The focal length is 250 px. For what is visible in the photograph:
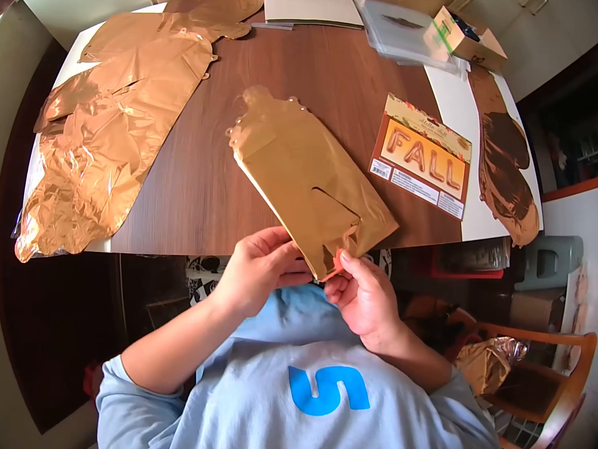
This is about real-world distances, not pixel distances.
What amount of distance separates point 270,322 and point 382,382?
8.48 inches

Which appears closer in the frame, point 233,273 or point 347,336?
point 233,273

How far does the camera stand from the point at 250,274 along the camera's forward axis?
24.8cm

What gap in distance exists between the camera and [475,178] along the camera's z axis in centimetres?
37.9

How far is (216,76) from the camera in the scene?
34.4 centimetres

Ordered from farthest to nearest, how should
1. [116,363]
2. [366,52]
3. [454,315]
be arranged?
1. [454,315]
2. [366,52]
3. [116,363]

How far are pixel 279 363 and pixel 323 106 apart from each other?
35.4cm

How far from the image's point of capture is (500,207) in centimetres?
38.0

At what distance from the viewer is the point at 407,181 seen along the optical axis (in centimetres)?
35.8

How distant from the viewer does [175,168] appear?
1.049ft

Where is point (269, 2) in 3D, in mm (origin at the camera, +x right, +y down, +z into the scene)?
(-51, -452, 362)

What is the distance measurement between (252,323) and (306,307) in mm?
98

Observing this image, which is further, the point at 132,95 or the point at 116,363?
the point at 132,95

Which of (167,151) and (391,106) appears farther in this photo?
(391,106)

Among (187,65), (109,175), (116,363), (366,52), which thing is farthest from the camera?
(366,52)

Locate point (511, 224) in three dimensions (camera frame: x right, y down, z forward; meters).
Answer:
(0.444, 0.006, 0.382)

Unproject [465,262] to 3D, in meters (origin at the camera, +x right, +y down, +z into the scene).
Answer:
(0.483, 0.115, 0.607)

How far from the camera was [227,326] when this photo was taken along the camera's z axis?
0.247 meters

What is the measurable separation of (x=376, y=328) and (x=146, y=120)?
44.4 cm

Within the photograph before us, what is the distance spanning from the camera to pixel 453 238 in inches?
14.07

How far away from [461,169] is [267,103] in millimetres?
351

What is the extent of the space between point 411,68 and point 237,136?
14.37 inches

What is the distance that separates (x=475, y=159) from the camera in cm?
38.2
